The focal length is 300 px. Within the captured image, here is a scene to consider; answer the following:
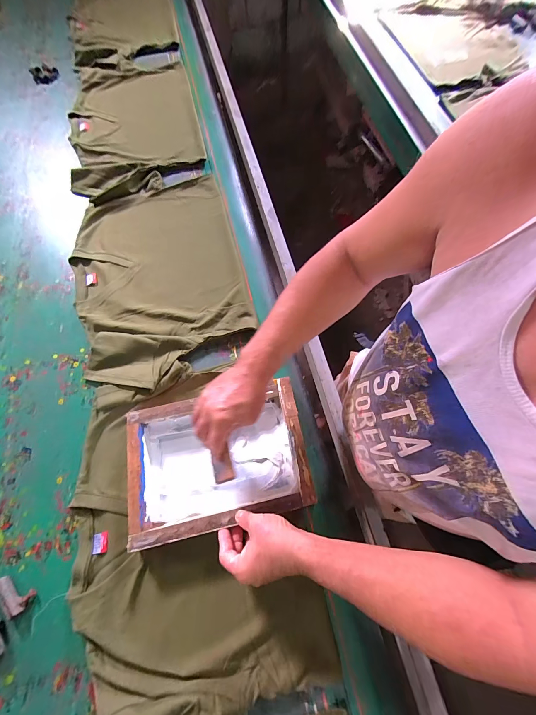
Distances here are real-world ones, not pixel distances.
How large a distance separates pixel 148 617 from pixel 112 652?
0.201ft

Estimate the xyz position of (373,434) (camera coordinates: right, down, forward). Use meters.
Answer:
(0.142, 0.104, 0.401)

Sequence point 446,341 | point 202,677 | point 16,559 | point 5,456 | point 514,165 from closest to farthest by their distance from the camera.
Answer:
point 514,165 < point 446,341 < point 202,677 < point 16,559 < point 5,456

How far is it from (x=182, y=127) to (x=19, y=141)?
48.9cm

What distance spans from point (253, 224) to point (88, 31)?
112.4 centimetres

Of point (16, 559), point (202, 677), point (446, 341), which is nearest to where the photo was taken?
point (446, 341)

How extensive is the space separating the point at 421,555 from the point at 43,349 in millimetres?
772

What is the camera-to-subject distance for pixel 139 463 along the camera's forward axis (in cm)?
50.9

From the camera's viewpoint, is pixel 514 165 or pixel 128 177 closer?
pixel 514 165

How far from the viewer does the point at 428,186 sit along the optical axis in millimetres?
267

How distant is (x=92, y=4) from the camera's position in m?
1.207

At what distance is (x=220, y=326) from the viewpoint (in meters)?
0.645

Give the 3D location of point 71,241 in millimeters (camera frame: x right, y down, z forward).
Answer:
(-501, -295, 757)

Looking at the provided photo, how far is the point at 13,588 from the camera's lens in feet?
1.554

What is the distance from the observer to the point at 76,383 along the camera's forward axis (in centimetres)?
60.9

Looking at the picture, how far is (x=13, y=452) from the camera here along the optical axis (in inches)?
21.93

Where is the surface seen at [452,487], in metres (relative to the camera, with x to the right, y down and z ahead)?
(0.197, 0.139, 0.317)

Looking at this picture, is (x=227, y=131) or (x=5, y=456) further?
(x=227, y=131)

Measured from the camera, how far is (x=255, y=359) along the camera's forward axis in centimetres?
44.7

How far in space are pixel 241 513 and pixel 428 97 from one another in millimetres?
1756

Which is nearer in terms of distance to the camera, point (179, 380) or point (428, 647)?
point (428, 647)

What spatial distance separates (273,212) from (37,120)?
851 millimetres

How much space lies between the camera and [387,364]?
1.211 feet
